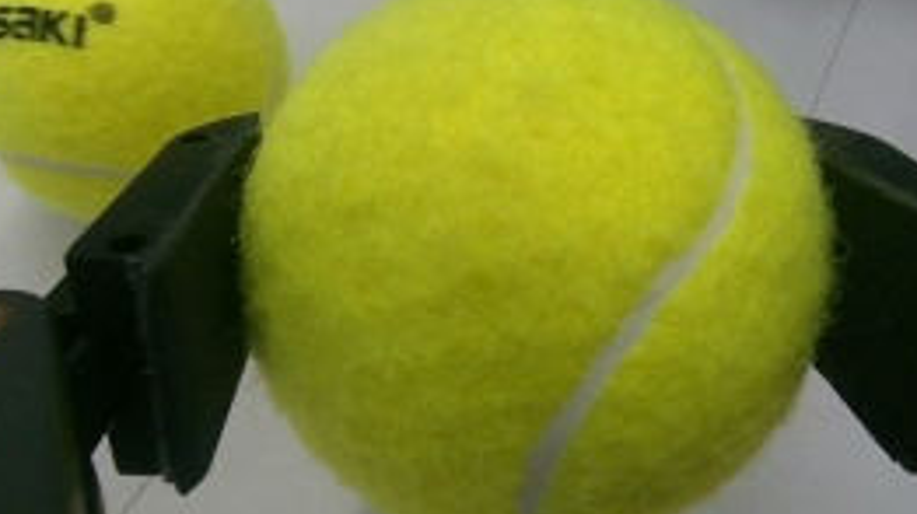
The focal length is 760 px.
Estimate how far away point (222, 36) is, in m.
0.147
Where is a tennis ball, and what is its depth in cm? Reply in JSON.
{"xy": [537, 215], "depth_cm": 7.0}
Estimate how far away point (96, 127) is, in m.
0.138
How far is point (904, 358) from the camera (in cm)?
8.3
